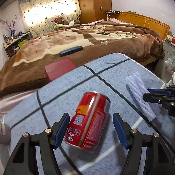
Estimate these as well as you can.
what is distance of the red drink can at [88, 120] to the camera 10.2 centimetres
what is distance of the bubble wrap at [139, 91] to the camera 15.7 centimetres
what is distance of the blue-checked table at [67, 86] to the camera 20.4 centimetres
